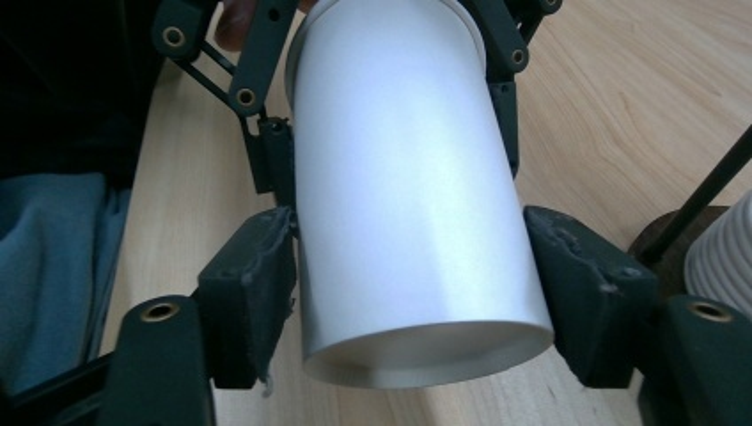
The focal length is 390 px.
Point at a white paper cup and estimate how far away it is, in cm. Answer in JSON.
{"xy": [424, 304], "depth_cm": 6.7}
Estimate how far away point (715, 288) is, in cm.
15.7
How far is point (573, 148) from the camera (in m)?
0.25
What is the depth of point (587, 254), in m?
0.07
